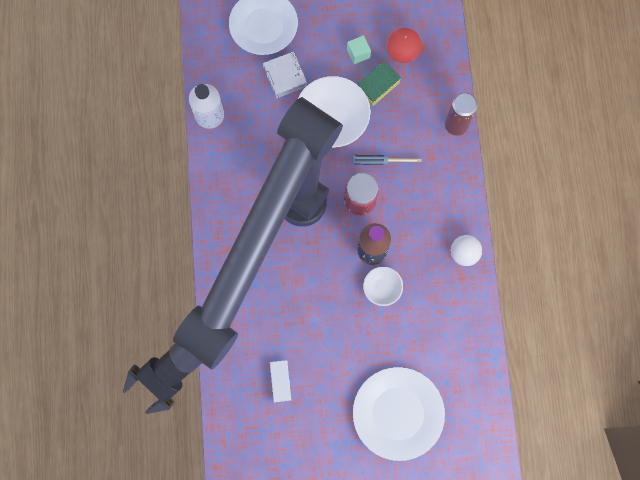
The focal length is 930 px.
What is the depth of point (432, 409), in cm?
195.3
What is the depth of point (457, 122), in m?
2.015
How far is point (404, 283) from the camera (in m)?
2.024
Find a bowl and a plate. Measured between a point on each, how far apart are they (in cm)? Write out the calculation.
Bowl: pixel (341, 105), depth ≈ 210.9 cm
Plate: pixel (398, 414), depth ≈ 195.8 cm
Offset in the image plane ≈ 67.9 cm
Depth offset = 210.9 - 195.8 = 15.1 cm
Straight-line distance = sqrt(offset in the image plane^2 + depth offset^2) = sqrt(67.9^2 + 15.1^2) = 69.6 cm
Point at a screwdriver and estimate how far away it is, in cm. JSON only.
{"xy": [379, 160], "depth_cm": 206.2}
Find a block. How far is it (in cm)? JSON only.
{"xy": [358, 49], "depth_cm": 210.0}
